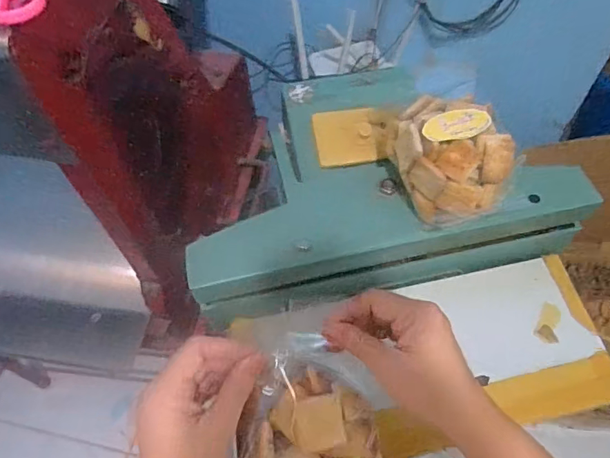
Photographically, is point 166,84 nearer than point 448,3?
Yes

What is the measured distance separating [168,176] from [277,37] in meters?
0.49

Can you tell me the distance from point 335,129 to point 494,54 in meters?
0.52

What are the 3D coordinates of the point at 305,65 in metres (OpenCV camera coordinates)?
(0.003, -0.307, 0.919)

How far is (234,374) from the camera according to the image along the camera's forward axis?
1.104 ft

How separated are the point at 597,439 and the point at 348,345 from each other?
1.03 meters

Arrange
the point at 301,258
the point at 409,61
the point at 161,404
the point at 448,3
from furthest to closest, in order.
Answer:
the point at 409,61 → the point at 448,3 → the point at 301,258 → the point at 161,404

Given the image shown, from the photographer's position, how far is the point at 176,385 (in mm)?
312

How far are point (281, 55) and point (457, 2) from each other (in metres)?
0.38

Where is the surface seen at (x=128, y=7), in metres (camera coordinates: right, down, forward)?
(-0.175, -0.219, 0.497)

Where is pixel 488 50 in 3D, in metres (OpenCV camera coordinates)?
(0.357, -0.343, 0.908)

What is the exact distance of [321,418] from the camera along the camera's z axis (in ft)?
1.09

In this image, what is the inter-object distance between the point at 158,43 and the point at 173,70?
0.05m

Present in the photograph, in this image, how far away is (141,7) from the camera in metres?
0.52

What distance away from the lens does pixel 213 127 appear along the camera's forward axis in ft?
2.65

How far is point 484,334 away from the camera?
54.2 cm

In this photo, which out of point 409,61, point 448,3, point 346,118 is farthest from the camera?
point 409,61

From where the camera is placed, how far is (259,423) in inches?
13.21

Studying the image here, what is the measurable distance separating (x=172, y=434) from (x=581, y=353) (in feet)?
1.41

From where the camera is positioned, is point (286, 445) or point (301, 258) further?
point (301, 258)

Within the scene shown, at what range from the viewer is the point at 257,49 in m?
1.02

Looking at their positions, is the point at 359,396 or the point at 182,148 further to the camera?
the point at 182,148

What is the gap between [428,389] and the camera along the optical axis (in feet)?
1.06
